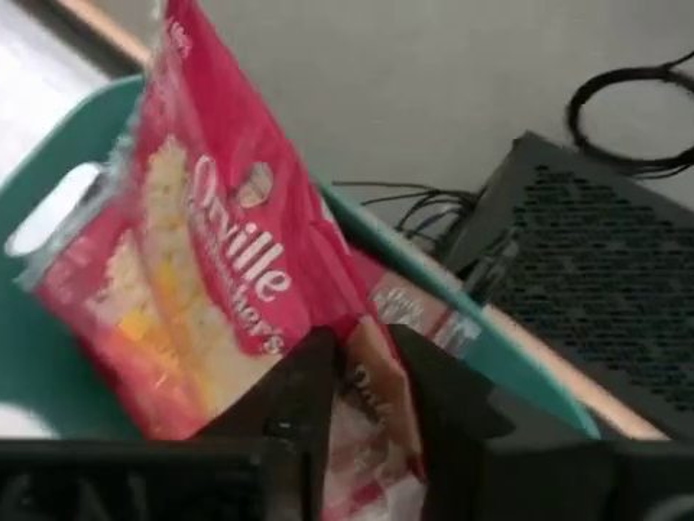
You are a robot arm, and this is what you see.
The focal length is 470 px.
Give me the direct distance from pixel (437, 413) to the popcorn bag at (362, 379). I need it in centimetres. Return JSON. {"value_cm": 2.9}
What depth does the camera see the popcorn bag at (362, 379) at in centimetres? Return JSON. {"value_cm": 10.0}
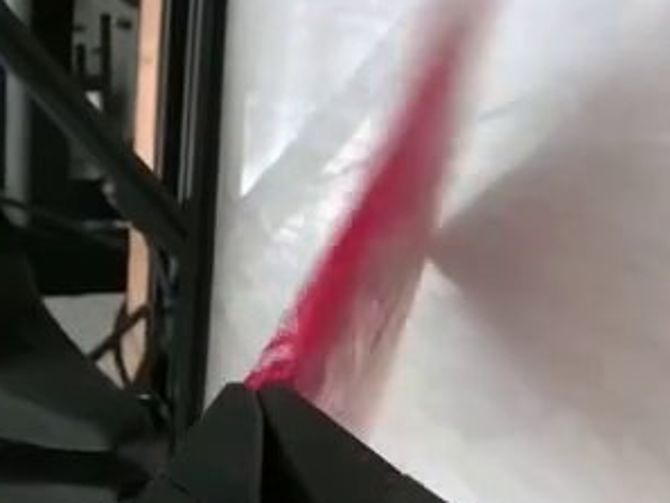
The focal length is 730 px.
Give me the direct distance from pixel (526, 50) to pixel (66, 113). I need it in centimetres. Return JSON. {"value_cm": 24.9}
What depth does the camera see pixel (174, 463) at in centimetres? Return JSON. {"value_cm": 7.6}
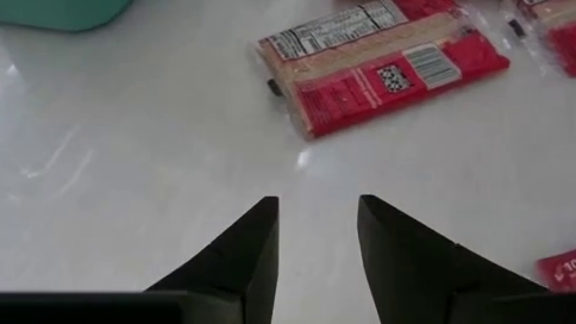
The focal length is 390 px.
Give me the direct distance from pixel (250, 7) to pixel (112, 99). I need it in centimetres. Return JSON. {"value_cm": 14.1}
What depth does the camera see pixel (393, 159) at in centimetres? Return JSON. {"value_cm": 25.0}
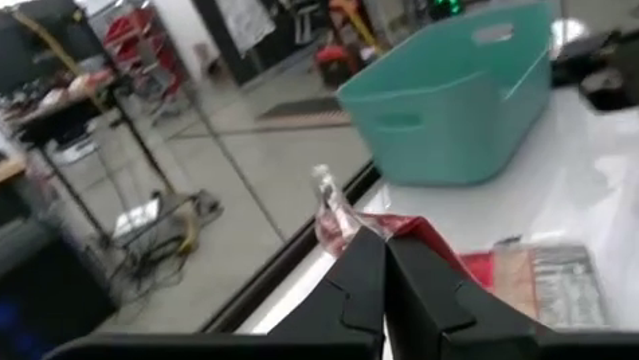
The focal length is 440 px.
Give me the direct distance from pixel (518, 10) to the basket at (458, 108). I need it in centimetres. Return JSON. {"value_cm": 24.6}
What depth does the camera see the basket at (458, 108) at in centimetres? Return JSON. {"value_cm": 38.2}
